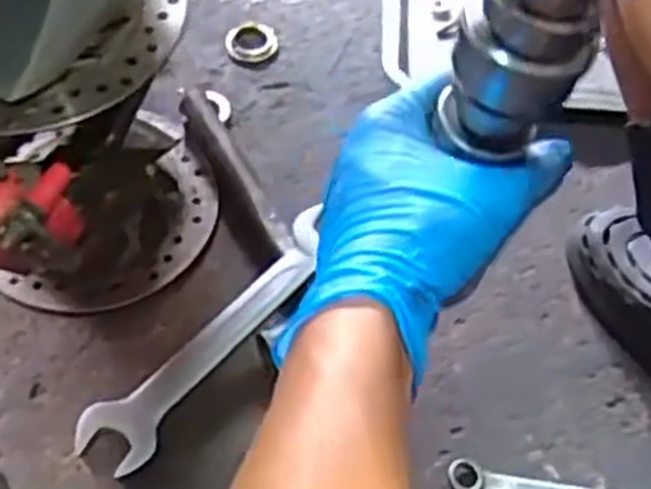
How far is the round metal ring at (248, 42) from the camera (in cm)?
84.6
